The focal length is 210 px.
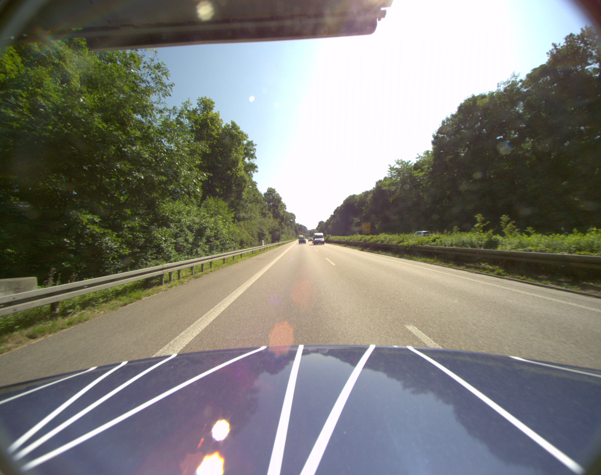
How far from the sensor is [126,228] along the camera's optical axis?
26.2 feet

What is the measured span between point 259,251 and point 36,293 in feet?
68.5

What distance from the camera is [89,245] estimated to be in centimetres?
703

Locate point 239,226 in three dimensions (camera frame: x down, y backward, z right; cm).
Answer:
(-156, -2407, -705)

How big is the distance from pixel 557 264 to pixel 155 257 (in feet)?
47.4

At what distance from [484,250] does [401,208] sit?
49650 millimetres

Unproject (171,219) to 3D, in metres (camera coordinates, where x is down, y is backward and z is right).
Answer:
(-1.07, -10.84, -6.67)

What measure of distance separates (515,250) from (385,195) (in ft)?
189

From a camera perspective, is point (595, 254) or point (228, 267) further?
point (228, 267)

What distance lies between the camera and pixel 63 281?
6.58m

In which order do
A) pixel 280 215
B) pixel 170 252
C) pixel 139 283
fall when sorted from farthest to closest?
pixel 280 215 → pixel 170 252 → pixel 139 283

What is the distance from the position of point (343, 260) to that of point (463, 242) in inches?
265

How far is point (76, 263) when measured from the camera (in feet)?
22.3

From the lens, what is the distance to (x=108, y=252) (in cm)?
703

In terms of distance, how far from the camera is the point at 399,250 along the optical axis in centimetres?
1508

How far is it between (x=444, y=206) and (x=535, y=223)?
18.7 meters

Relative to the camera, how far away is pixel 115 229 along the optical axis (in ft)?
26.5

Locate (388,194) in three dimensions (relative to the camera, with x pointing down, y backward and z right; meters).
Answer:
(-12.81, -59.36, 24.30)

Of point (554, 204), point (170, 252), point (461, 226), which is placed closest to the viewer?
point (170, 252)

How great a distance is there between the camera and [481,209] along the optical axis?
27606 millimetres

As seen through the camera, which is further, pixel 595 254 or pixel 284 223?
pixel 284 223

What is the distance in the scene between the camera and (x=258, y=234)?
102 feet

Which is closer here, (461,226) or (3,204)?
(3,204)
